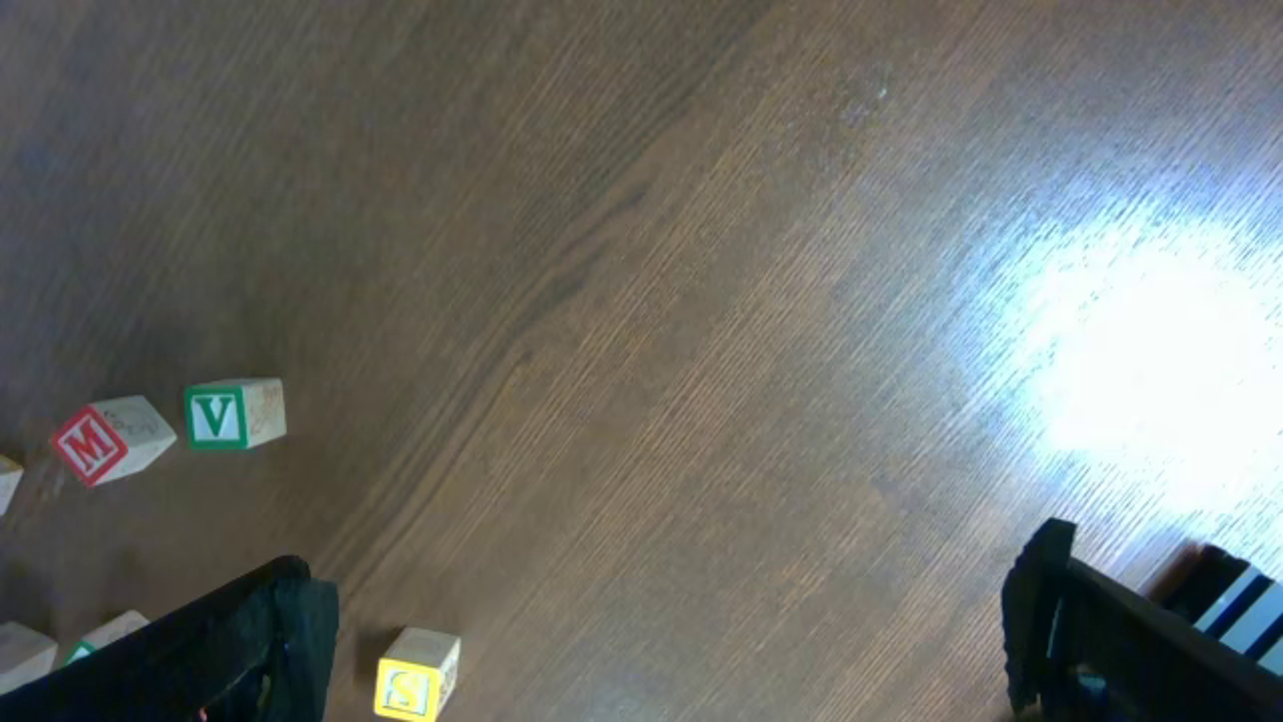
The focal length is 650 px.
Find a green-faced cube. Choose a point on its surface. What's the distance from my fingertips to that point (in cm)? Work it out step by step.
Where the fingertips would meet: at (634, 598), depth ≈ 9.5 cm
Green-faced cube: at (233, 408), depth ≈ 30.4 cm
Ahead = object depth - fingertip depth = 30.4 - 9.5 = 20.9 cm
Right of the fingertips ≈ -18.9 cm
Down from the fingertips ≈ -1.2 cm
Distance = √(ahead² + right² + down²) = √(20.9² + (-18.9)² + (-1.2)²) = 28.2 cm
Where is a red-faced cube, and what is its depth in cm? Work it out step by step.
Location: (117, 434)
Edge pixels: (84, 407), (140, 469)
Size in the image = √((140 - 84)² + (469 - 407)²) = 84 px
Physical size ≈ 3.9 cm
Distance from the camera = focal length · physical size / size in the image = 650 · 3.9 / 84 = 30.2 cm
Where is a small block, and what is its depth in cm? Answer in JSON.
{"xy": [421, 660], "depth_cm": 31.6}
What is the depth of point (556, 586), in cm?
33.2
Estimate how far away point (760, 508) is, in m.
0.32
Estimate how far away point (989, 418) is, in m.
0.31
